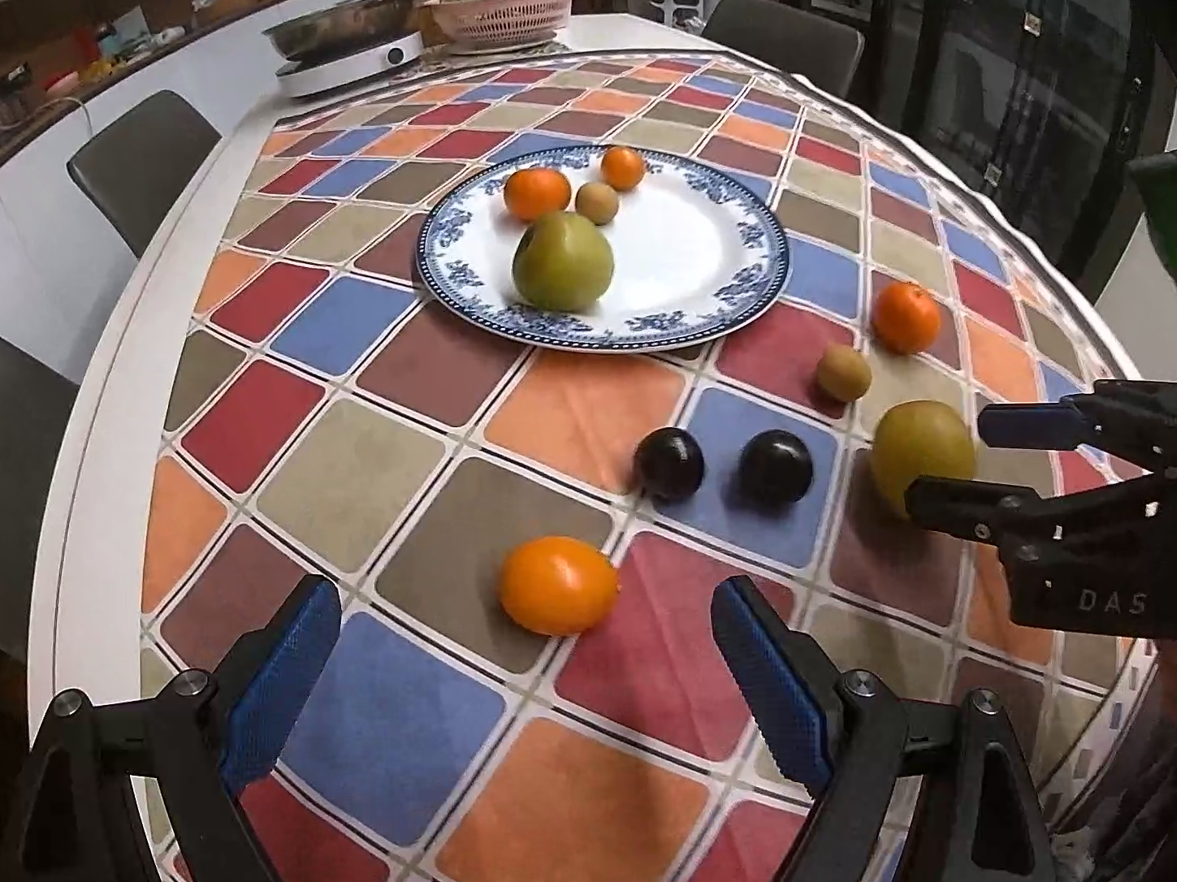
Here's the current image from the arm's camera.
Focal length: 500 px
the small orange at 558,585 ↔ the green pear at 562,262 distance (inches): 5.3
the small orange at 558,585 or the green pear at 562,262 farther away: green pear
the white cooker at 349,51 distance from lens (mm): 540
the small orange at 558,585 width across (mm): 38
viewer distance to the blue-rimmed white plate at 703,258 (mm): 257
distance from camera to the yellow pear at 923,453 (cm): 13.8
